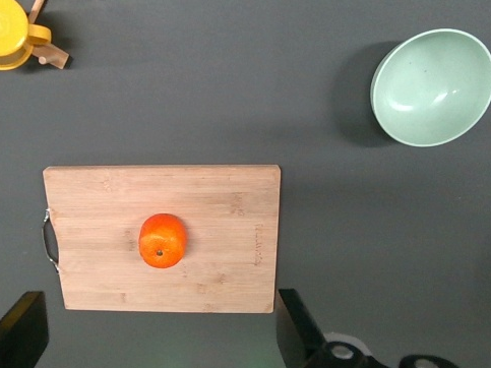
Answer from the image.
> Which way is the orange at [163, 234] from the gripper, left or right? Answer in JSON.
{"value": "left"}
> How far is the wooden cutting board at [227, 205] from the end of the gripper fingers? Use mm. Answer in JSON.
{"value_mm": 394}
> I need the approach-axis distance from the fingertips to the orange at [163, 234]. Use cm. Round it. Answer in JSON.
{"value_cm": 35}
